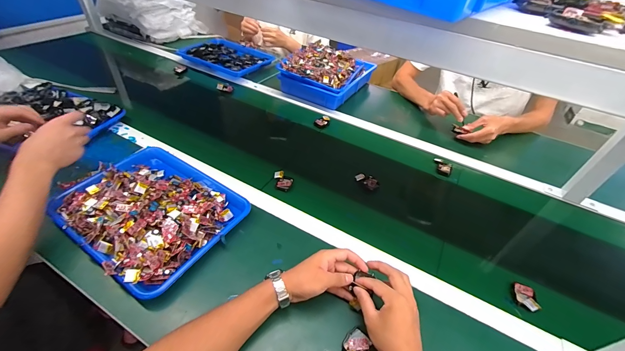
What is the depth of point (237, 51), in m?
1.102
